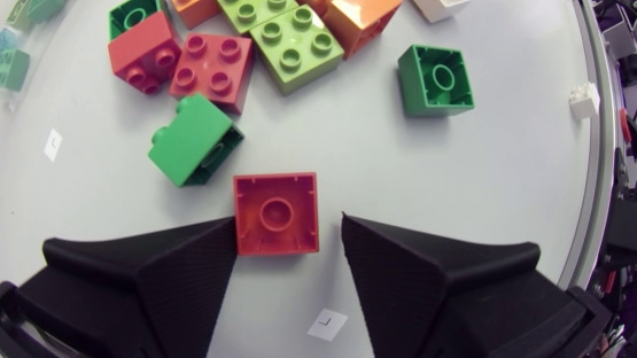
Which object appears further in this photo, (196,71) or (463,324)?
(196,71)

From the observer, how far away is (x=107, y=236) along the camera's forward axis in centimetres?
10.7

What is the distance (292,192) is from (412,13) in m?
0.130

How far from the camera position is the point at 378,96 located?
0.414 feet

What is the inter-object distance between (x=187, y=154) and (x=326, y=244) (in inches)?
2.97

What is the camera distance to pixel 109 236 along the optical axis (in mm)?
107

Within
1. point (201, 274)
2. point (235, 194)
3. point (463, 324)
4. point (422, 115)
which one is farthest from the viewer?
point (422, 115)

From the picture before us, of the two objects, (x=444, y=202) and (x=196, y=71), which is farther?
(x=444, y=202)

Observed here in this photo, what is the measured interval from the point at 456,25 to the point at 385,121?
94mm

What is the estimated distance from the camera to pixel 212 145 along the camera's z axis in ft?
0.280

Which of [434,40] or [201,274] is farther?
[434,40]

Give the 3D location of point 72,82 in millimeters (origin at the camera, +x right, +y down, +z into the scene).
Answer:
(-155, -58, 100)

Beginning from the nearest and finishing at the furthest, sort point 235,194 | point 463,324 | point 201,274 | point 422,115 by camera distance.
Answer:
point 463,324 < point 201,274 < point 235,194 < point 422,115

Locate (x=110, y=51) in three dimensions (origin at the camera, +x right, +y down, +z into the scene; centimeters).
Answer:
(-9.2, -5.5, 7.7)

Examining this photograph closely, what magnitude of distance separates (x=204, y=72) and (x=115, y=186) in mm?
79

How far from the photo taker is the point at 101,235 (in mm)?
106

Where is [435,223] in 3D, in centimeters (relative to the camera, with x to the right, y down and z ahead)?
(6.4, 2.5, 13.1)

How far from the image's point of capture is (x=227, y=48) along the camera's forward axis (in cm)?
9.8

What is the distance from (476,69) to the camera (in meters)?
0.136

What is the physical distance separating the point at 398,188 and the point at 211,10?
0.445ft

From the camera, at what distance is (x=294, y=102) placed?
120 millimetres

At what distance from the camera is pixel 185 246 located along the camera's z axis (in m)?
0.058
